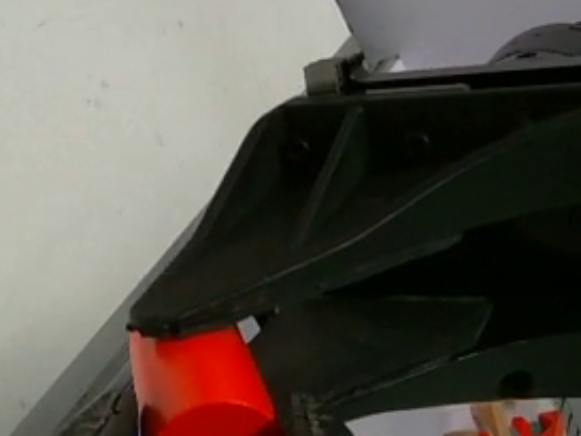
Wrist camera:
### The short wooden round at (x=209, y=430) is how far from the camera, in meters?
roughly 0.128 meters

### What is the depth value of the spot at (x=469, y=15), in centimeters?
roughly 84.4 centimeters

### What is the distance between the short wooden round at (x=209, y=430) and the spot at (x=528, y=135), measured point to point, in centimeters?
roughly 9.3 centimeters

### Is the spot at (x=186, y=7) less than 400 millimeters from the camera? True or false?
false

